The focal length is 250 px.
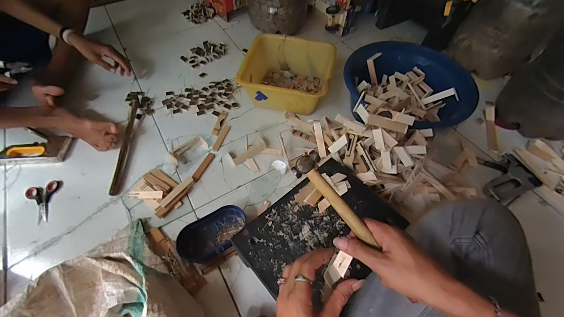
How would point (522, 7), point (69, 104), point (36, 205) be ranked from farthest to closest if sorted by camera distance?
point (69, 104)
point (522, 7)
point (36, 205)

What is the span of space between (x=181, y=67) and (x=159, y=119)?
24.5 cm

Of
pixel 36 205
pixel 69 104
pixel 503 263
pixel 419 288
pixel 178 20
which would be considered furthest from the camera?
pixel 178 20

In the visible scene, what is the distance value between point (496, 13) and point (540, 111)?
0.32 m

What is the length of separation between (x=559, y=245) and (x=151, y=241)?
95.6 centimetres

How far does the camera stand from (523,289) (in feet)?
1.16

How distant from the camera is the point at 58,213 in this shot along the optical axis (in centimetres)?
61.8

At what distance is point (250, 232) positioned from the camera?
1.540ft

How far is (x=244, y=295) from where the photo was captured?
1.733ft

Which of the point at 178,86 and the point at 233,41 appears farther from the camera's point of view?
the point at 233,41

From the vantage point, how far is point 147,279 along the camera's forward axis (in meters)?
0.40

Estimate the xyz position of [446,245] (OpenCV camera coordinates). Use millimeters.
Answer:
(261, 138, 402)

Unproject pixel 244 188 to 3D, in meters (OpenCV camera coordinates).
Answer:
(-0.099, 0.080, 0.668)

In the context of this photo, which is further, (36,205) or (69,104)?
(69,104)

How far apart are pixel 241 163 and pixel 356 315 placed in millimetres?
445

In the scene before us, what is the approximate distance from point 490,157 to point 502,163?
37 mm

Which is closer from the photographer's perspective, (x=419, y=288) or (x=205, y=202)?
(x=419, y=288)

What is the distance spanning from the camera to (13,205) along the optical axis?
629mm

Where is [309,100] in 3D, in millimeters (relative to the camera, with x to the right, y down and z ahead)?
(76, -164, 710)

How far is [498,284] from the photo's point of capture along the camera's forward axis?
0.36 metres

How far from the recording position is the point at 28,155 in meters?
0.69

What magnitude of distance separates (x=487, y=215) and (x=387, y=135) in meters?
0.22

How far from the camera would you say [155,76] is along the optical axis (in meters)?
0.89
